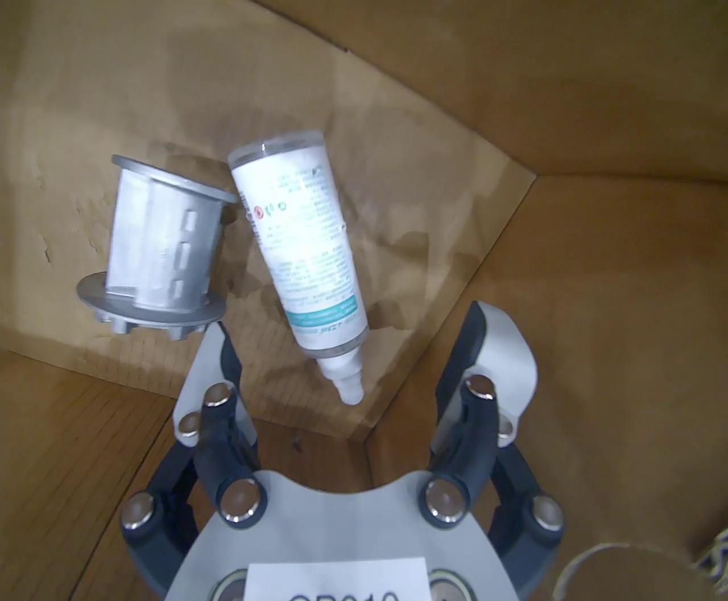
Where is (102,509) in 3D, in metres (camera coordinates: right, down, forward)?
(-0.120, 0.099, 0.118)

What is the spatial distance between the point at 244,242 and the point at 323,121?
7.1 centimetres

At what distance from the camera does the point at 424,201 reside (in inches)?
5.70

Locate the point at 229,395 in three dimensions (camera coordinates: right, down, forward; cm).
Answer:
(-4.0, 3.1, 8.5)

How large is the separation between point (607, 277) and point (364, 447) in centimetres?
19.4

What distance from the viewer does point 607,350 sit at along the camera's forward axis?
8.7 centimetres

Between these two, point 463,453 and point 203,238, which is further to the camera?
point 203,238

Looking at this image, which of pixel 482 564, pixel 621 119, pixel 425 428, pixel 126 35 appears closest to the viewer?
pixel 482 564

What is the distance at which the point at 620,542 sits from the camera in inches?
2.61

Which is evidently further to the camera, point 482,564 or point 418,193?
point 418,193

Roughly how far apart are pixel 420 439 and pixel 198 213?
0.542ft

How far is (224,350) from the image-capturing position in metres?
0.103

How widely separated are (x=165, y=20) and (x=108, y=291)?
0.114 m

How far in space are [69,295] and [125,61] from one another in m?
0.123

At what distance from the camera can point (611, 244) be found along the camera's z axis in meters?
0.095

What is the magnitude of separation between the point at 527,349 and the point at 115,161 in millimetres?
152

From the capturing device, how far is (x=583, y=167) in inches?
4.33

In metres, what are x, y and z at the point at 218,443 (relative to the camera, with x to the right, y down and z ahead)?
(-0.037, 0.039, 0.072)

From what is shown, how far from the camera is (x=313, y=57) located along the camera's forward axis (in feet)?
0.368

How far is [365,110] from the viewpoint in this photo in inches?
4.86

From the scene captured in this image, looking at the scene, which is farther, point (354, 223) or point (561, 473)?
point (354, 223)

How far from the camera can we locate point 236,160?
0.100m

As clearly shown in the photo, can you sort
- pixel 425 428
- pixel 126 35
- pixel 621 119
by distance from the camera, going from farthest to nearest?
pixel 425 428, pixel 126 35, pixel 621 119
